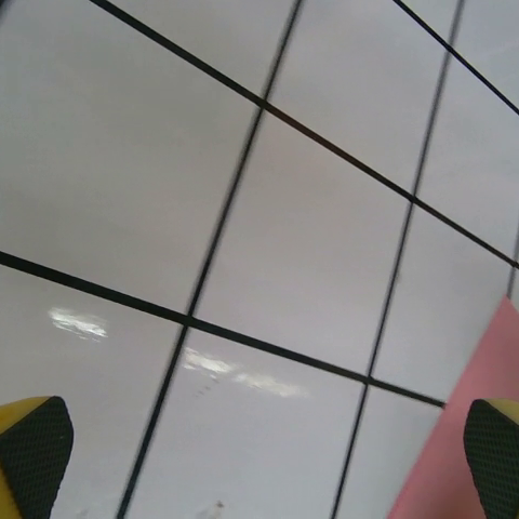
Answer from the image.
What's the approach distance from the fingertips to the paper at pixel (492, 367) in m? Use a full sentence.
To be level with the paper at pixel (492, 367), the gripper must still advance 0.138 meters.
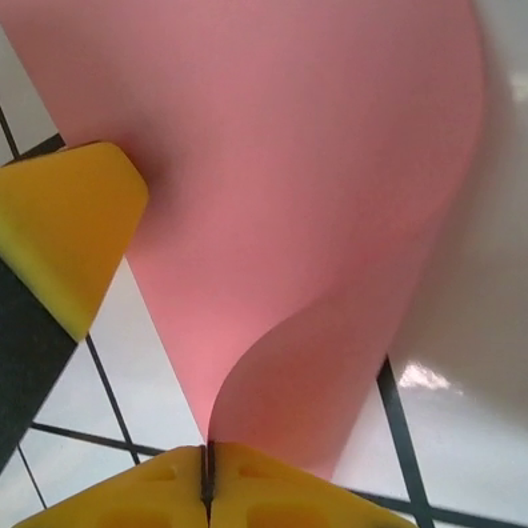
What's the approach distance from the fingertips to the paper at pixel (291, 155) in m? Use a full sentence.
To be level with the paper at pixel (291, 155), the gripper must still advance 0.031 meters.
